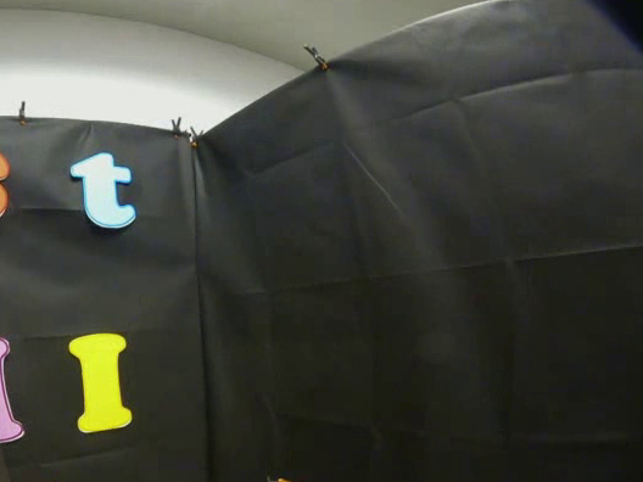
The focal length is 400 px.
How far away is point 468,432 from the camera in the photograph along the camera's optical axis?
20.49 inches

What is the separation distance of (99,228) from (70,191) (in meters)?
0.128

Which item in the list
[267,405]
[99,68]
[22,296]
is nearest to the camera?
[22,296]

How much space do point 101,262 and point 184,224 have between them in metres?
0.261

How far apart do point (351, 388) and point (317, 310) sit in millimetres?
179

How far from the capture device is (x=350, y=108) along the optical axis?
2.418 ft

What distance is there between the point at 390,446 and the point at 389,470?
2.10 inches

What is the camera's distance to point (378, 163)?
695mm

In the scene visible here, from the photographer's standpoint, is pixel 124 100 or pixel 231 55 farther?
pixel 231 55

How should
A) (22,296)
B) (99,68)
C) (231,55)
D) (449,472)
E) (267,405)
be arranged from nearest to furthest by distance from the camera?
(449,472) → (22,296) → (267,405) → (99,68) → (231,55)

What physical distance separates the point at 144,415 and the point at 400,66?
3.307 feet

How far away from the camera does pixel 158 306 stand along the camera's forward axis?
0.856 metres

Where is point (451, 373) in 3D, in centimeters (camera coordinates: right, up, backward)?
(22.0, -21.2, -56.5)

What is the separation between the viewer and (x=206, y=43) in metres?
1.481

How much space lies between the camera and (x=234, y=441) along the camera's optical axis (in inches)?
31.77

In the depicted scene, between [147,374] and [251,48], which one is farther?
[251,48]

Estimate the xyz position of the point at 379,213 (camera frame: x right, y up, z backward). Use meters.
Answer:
(0.104, 0.056, -0.689)

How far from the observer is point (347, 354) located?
687mm

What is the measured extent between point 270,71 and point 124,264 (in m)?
1.304

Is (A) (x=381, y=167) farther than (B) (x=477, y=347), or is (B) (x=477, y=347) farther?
(A) (x=381, y=167)

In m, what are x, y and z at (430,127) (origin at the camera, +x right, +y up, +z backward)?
(0.202, 0.220, -0.634)

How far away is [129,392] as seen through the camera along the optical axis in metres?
0.736

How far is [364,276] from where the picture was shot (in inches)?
27.20
